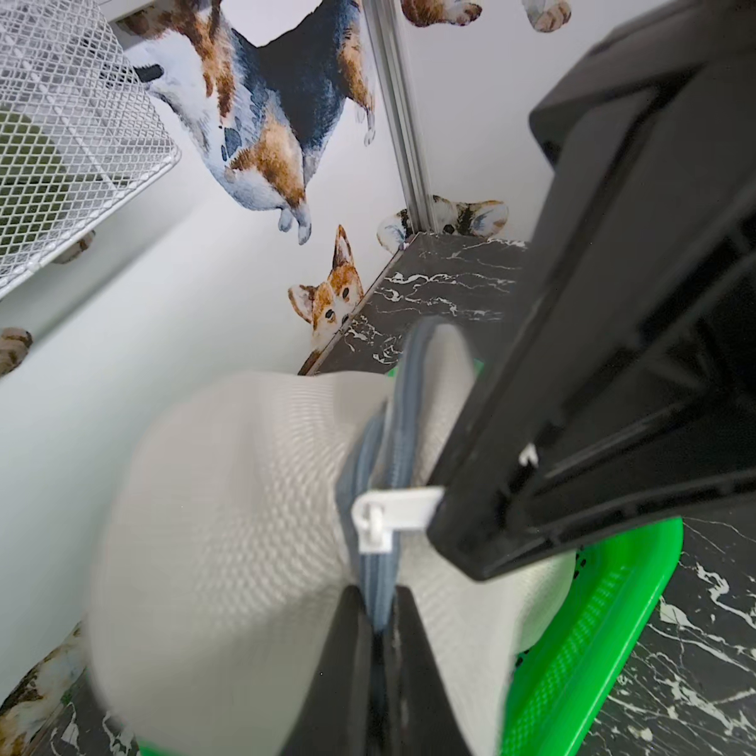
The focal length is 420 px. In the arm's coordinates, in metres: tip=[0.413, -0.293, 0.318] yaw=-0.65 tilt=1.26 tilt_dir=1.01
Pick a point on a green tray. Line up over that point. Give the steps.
Green tray: pixel (567, 670)
Spot straight below the gripper: (380, 608)
Gap right in the image ≈ 0.060 m
Gap up in the image ≈ 0.030 m (as if seen from straight overhead; perspective puts the point's pixel below the landing spot)
Image right, in the arm's axes = (cos(yaw), sin(yaw)) = (cos(-0.65), sin(-0.65)) = (0.796, -0.605)
Image up, in the arm's axes = (-sin(yaw), cos(yaw)) = (0.605, 0.796)
Move = gap right · image right + gap up · image up = 0.060 · (0.796, -0.605) + 0.030 · (0.605, 0.796) = (0.066, -0.012) m
Target = tip + move = (0.413, -0.293) + (0.066, -0.012) = (0.479, -0.305) m
Distance to move = √(0.066² + (-0.012)²) = 0.067 m
Lined up already (within 0.02 m)? 0.067 ≥ 0.02, so no
